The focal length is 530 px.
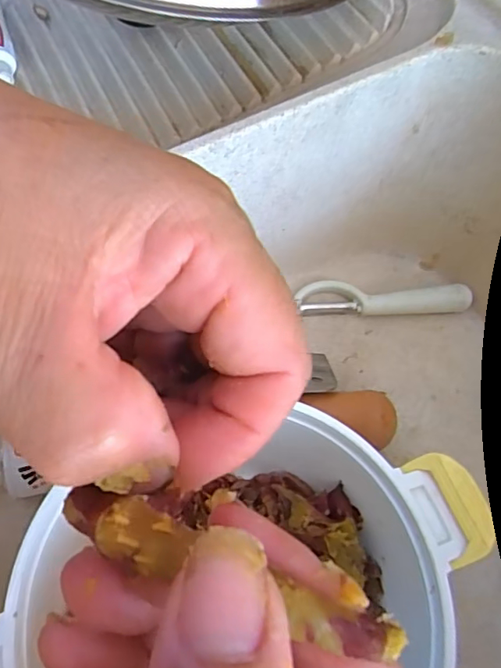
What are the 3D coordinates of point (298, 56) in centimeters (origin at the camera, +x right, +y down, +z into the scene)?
(3.6, -20.6, 39.2)

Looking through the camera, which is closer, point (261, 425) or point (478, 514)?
point (261, 425)

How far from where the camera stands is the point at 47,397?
3.47 inches

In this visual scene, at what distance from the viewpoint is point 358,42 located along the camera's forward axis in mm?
388

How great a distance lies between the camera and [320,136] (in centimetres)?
36.2

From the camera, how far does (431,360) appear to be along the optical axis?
1.502 feet

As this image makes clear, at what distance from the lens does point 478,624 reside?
350 millimetres

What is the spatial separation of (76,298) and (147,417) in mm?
25

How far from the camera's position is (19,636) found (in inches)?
9.60

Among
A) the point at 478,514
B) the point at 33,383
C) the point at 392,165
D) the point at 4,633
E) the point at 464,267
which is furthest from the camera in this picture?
the point at 464,267

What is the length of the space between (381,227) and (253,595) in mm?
431

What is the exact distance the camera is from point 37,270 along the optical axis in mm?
91

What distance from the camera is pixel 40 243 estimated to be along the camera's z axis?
3.64 inches

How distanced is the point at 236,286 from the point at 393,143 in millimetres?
343

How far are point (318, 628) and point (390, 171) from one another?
39.6 cm

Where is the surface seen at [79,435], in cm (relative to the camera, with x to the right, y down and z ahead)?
(-2.9, 1.7, 8.8)

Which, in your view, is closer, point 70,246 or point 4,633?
point 70,246

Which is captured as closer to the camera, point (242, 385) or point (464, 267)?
point (242, 385)

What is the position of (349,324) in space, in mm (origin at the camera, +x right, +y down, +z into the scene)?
(89, -9, 472)

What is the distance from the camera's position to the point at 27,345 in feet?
0.292

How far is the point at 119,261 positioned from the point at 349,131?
0.311 metres

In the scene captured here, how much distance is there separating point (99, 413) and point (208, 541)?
0.028m

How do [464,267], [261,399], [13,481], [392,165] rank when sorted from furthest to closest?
[464,267] → [392,165] → [13,481] → [261,399]
